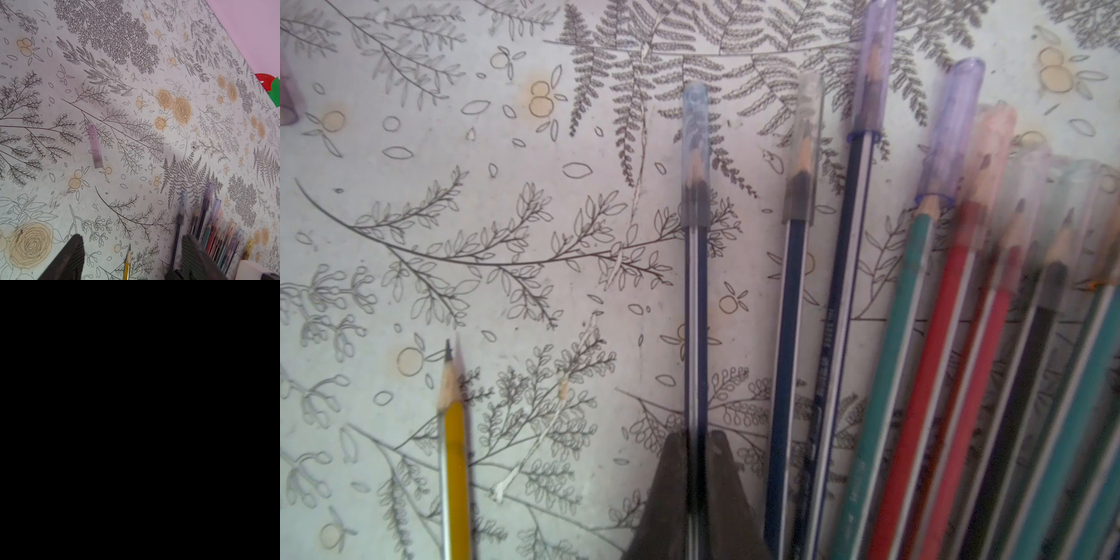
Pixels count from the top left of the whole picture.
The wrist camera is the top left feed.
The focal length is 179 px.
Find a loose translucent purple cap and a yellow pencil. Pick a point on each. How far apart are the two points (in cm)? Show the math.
Loose translucent purple cap: at (95, 146), depth ≈ 21.2 cm
Yellow pencil: at (126, 273), depth ≈ 21.7 cm
Difference across the image ≈ 14.9 cm
Depth difference = 21.7 - 21.2 = 0.5 cm
Distance = √(difference across the image² + depth difference²) = √(14.9² + 0.5²) = 14.9 cm
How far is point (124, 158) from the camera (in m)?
0.233
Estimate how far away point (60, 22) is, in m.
0.205
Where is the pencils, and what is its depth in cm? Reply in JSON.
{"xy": [217, 233], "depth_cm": 31.4}
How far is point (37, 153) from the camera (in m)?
0.180
